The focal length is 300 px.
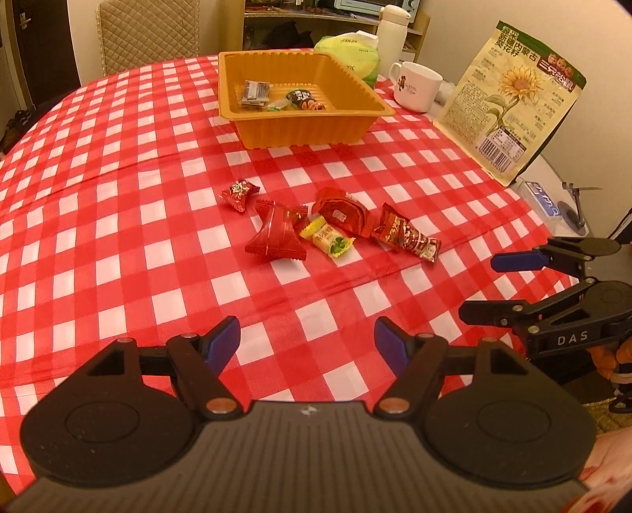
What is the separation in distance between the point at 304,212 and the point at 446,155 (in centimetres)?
29.0

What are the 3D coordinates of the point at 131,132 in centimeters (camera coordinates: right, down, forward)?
(-26.6, -17.5, 35.9)

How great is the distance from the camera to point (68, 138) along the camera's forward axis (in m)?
0.343

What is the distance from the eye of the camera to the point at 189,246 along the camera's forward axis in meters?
0.261

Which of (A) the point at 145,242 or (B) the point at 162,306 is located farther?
(A) the point at 145,242

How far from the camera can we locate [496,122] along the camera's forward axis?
387 mm

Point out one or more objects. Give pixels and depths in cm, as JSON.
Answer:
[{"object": "orange tray", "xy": [252, 115], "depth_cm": 29.3}, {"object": "dark red packet", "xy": [342, 213], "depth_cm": 29.0}, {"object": "white flask", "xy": [390, 38], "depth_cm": 51.8}, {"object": "yellow-green candy", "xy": [326, 238], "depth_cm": 27.3}, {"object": "small red candy", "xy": [237, 193], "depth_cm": 28.8}, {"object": "white mug", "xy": [416, 85], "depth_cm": 45.5}]

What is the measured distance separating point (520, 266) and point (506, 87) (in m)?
0.347

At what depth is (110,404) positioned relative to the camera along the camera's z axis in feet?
0.170

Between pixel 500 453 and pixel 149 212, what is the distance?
325 mm

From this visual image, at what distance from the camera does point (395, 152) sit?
0.400m

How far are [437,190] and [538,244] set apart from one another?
181 millimetres

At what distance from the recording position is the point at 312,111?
1.014ft

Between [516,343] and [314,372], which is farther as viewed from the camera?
[516,343]

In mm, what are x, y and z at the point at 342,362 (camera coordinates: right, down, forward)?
(27, 88, 218)

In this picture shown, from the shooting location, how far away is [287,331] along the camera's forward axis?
0.736 ft

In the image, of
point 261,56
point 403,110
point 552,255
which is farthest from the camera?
point 403,110

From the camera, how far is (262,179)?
32.5 cm
